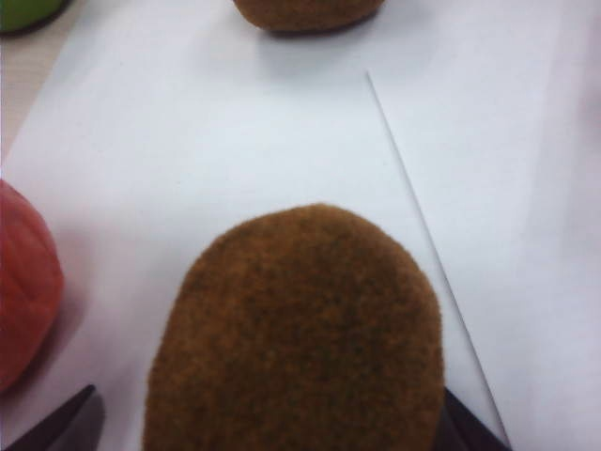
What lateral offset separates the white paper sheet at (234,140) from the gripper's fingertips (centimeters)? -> 2 cm left.
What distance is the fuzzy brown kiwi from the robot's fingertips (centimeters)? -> Approximately 3 cm.
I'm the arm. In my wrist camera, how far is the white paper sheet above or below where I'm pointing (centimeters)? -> 2 cm up.
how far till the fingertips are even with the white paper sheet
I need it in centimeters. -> Approximately 10 cm.
